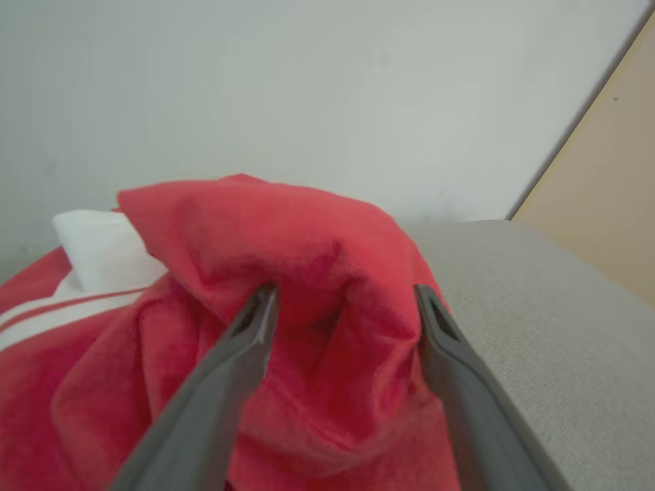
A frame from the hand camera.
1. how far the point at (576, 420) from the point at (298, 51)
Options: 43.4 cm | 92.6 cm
43.4 cm
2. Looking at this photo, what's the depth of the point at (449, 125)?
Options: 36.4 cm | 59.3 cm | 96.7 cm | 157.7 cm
59.3 cm
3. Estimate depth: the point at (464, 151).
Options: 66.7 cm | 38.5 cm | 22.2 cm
66.7 cm
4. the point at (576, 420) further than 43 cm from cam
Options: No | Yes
No
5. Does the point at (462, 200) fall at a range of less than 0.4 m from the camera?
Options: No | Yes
No
